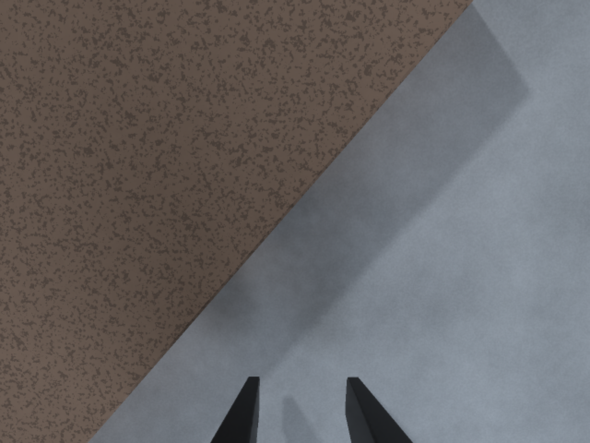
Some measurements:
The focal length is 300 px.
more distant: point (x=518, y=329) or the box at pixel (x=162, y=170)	point (x=518, y=329)
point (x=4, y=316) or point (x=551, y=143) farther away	point (x=551, y=143)
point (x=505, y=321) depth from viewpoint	12.1 centimetres
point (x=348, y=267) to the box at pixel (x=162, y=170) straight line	7.5 centimetres
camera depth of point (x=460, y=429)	12.7 centimetres
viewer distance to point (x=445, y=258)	11.8 centimetres
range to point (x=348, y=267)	11.9 centimetres
